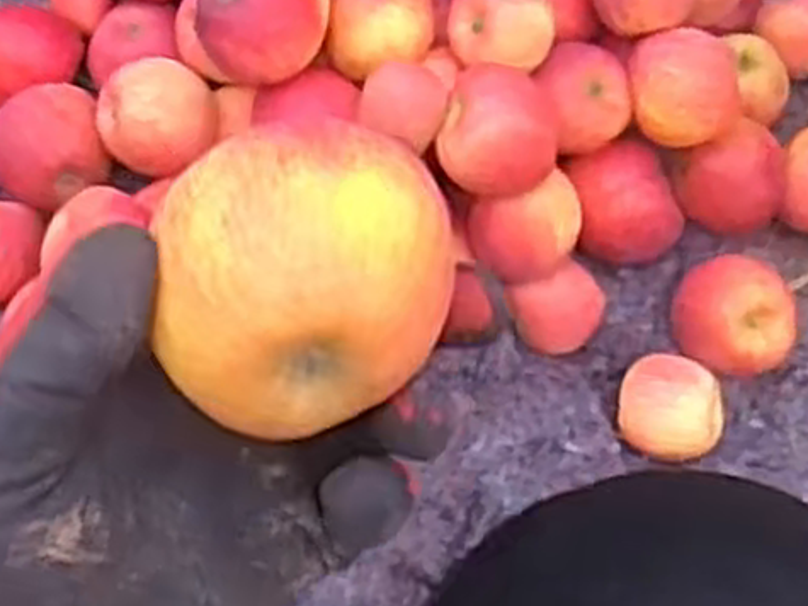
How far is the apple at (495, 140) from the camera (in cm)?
84.1
